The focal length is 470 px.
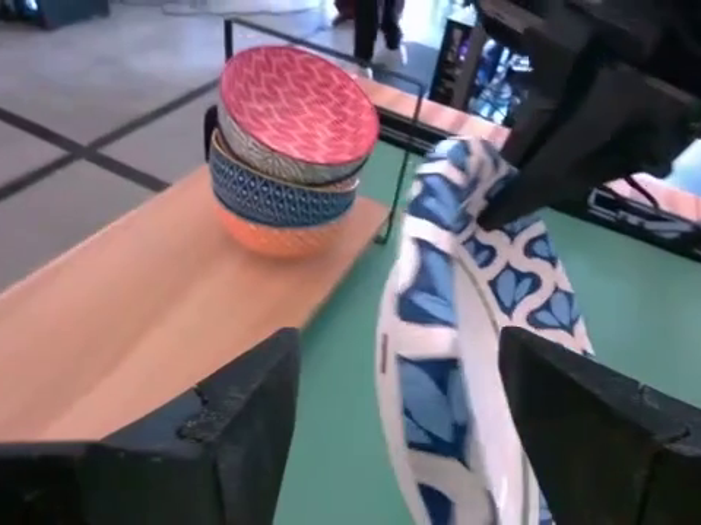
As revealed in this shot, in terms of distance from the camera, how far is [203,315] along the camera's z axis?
0.37 meters

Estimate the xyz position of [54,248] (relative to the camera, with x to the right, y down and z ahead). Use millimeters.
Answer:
(-1019, -48, 1632)

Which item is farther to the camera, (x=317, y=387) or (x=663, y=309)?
(x=663, y=309)

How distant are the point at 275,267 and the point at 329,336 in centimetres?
7.9

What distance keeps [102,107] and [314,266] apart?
2399 mm

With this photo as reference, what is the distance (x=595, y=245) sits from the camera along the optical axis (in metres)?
0.58

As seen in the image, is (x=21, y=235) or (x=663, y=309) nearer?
(x=663, y=309)

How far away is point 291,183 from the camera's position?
1.131 ft

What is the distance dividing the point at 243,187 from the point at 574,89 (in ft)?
0.78

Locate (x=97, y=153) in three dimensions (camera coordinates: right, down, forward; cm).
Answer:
(-110.5, -47.5, 207.0)

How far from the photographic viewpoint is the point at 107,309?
1.177 feet

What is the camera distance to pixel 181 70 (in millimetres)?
2764

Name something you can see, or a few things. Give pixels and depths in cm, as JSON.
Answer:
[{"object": "shelf", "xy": [120, 336], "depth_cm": 34.3}]

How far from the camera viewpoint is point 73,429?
11.49 inches

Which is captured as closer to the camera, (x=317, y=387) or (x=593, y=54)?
(x=593, y=54)

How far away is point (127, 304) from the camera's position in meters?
0.36

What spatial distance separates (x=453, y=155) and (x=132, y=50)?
129.54 inches

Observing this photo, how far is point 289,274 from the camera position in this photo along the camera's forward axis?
414 millimetres
